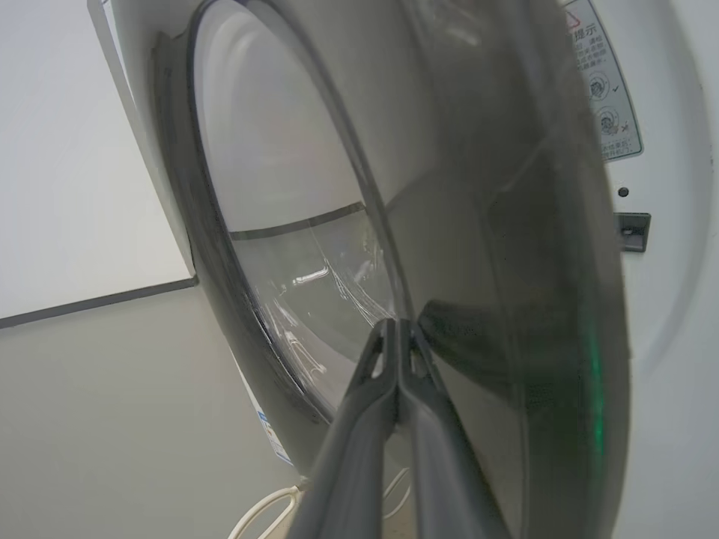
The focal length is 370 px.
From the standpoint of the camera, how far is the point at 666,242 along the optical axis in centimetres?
15.2

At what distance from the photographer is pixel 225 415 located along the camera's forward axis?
775 millimetres

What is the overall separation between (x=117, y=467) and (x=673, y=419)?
85.3 cm

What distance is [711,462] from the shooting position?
16.2 centimetres

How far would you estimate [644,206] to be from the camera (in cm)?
15.3

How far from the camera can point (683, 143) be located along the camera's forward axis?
13.3 centimetres

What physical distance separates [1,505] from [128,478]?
23.2cm

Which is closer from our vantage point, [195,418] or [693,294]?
[693,294]

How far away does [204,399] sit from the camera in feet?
2.75

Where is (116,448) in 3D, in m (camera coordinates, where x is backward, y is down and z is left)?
(-0.744, 0.353, 0.478)

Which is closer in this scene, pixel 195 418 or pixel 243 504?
pixel 243 504

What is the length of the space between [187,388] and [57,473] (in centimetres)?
26.7

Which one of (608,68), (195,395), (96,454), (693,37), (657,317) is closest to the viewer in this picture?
(693,37)

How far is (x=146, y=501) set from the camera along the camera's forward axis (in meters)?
0.62

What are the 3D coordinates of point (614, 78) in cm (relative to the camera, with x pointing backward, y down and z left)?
(-14.2, -7.9, -10.5)

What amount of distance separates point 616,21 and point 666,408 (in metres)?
0.18

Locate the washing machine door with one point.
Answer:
(528,247)

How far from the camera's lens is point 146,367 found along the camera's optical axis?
1003 millimetres
